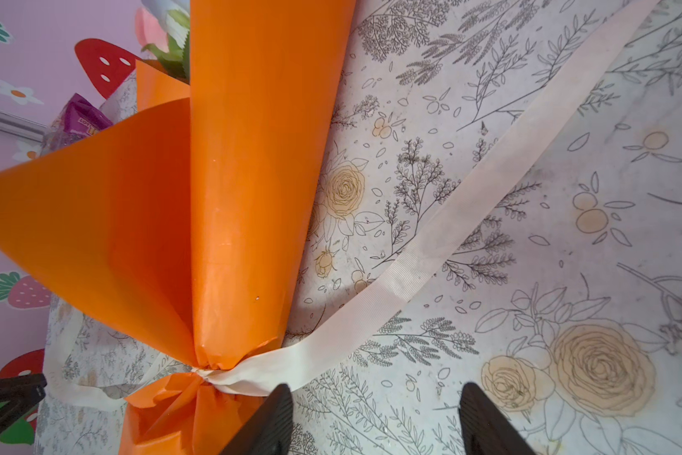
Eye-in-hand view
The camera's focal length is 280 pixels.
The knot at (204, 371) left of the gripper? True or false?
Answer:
True.
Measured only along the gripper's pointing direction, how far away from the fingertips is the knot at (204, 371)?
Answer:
About 0.079 m.
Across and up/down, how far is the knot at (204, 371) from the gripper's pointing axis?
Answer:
0.121 m to the left, 0.080 m down.
